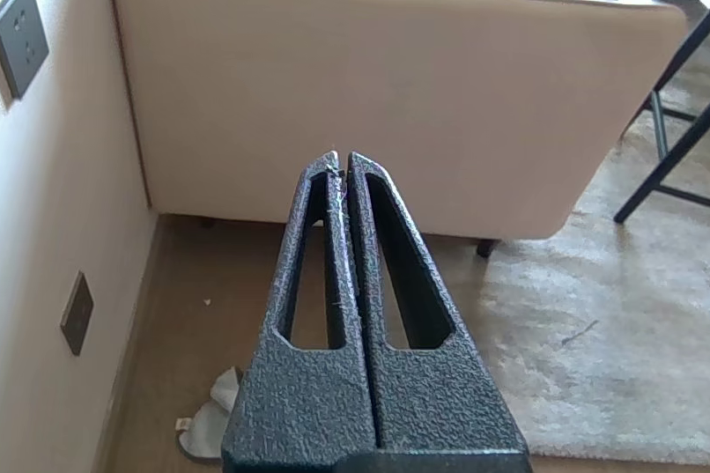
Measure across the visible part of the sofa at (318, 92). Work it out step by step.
Physical size ≈ 83.3 cm
Opposite edges: (124, 60), (612, 142)
Apparent size = √((612 − 124)² + (142 − 60)²) = 495 px
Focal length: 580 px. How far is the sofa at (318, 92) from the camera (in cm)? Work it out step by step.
Distance from the camera = focal length × physical size / apparent size = 580 × 83.3 / 495 = 97.6 cm
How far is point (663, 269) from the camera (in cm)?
135.6
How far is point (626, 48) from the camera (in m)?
0.851
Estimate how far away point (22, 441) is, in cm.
62.6
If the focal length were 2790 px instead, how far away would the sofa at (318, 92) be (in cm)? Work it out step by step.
Distance from the camera = focal length × physical size / apparent size = 2790 × 83.3 / 495 = 469.5 cm
